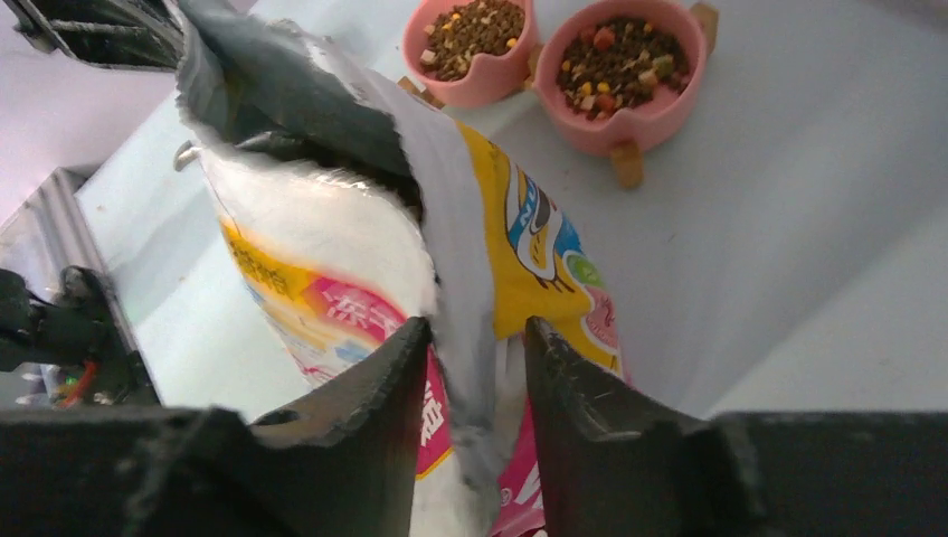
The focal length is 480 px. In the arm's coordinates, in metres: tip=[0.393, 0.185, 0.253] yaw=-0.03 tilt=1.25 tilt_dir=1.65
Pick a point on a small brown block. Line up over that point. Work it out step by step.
Small brown block: at (626, 159)
Going straight down, the gripper lands at: (476, 325)
Error right in the image ≈ 0.051 m
Error up in the image ≈ 0.165 m
Image right, in the arm's axes = (cos(yaw), sin(yaw)) = (cos(-0.03), sin(-0.03)) = (1.000, -0.030)
Image up, in the arm's axes = (-sin(yaw), cos(yaw)) = (0.030, 1.000)
Move = error right × image right + error up × image up = 0.051 × (1.000, -0.030) + 0.165 × (0.030, 1.000) = (0.056, 0.163) m
New position = tip + move = (0.393, 0.185) + (0.056, 0.163) = (0.449, 0.348) m
Distance to move = √(0.056² + 0.163²) = 0.172 m
Lined up to begin with (within 0.02 m)? 0.172 ≥ 0.02, so no
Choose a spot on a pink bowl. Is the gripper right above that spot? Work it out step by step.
Pink bowl: at (499, 73)
Going straight down, the gripper lands at: (476, 325)
Error right in the image ≈ -0.045 m (measured parallel to the ground, though from here the point appears right of the landing spot)
Error up in the image ≈ 0.270 m
Image right, in the arm's axes = (cos(yaw), sin(yaw)) = (cos(-0.03), sin(-0.03)) = (1.000, -0.030)
Image up, in the arm's axes = (-sin(yaw), cos(yaw)) = (0.030, 1.000)
Move = error right × image right + error up × image up = -0.045 × (1.000, -0.030) + 0.270 × (0.030, 1.000) = (-0.037, 0.271) m
New position = tip + move = (0.393, 0.185) + (-0.037, 0.271) = (0.356, 0.456) m
Distance to move = √((-0.037)² + 0.271²) = 0.274 m
Lined up (within 0.02 m)? 0.274 ≥ 0.02, so no
